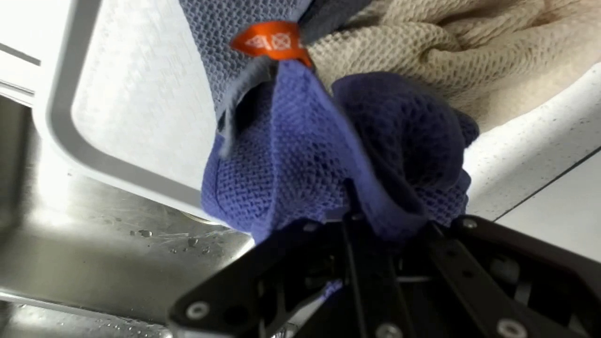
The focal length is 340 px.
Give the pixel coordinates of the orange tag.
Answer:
(269, 40)

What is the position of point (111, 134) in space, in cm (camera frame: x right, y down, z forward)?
(-16.5, -2.6, 29.4)

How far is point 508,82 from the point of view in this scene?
8.28 inches

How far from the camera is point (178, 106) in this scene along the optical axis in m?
0.278

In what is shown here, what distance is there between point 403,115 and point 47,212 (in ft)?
2.003

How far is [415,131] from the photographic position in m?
0.140

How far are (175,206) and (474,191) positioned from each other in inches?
12.14

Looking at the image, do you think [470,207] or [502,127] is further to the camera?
[470,207]

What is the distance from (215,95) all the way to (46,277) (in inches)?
18.81

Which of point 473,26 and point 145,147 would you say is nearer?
point 473,26

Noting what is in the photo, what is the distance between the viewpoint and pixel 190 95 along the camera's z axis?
0.892 ft

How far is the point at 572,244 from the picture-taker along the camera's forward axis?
332 mm

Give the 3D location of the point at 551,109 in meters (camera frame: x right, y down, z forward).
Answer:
(0.216, -0.049, 0.300)

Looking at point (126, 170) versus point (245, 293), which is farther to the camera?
point (126, 170)

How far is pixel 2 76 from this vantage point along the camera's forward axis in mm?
264

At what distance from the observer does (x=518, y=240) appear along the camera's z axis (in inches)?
4.27

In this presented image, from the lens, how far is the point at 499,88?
21.6 centimetres

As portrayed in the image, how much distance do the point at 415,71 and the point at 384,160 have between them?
0.310 ft
